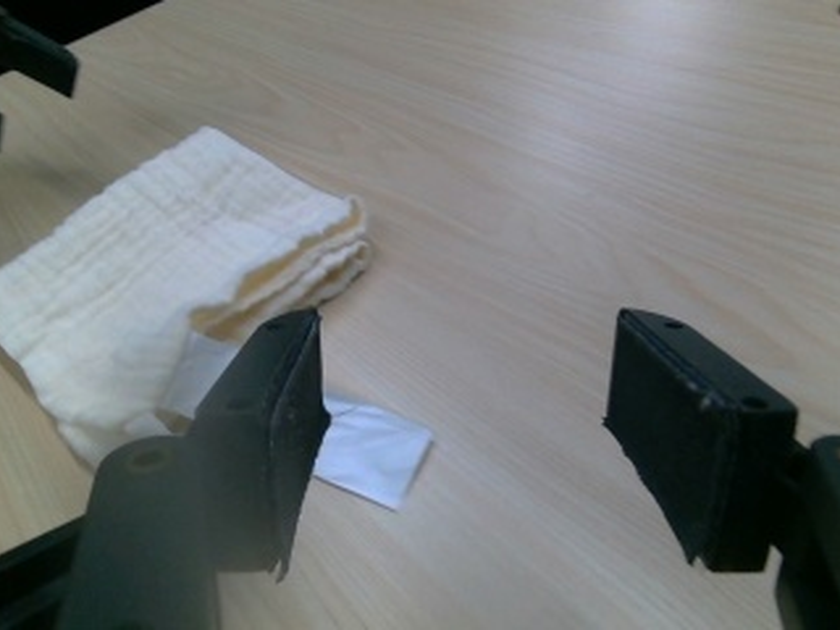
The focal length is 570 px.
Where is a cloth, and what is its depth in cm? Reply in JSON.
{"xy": [161, 263], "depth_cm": 25.0}
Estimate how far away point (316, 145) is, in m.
0.33
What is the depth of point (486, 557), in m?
0.17
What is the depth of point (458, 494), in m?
0.18
